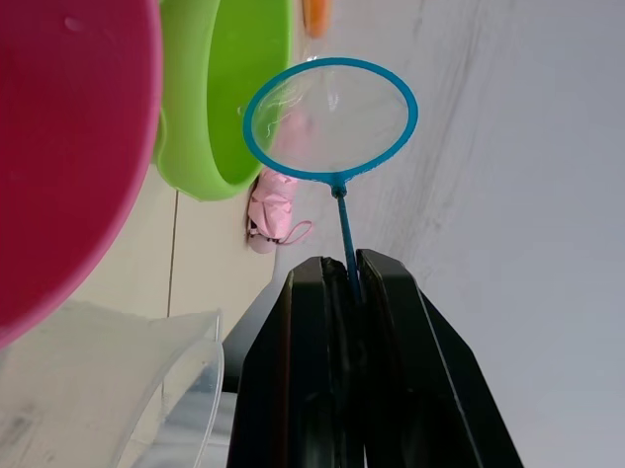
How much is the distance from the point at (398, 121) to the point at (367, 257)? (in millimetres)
101 millimetres
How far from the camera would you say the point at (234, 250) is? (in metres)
0.552 metres
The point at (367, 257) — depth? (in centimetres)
8.6 centimetres
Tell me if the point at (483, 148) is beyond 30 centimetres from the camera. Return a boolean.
True
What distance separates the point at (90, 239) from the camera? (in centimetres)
11.6 centimetres
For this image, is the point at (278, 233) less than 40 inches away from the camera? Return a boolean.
True
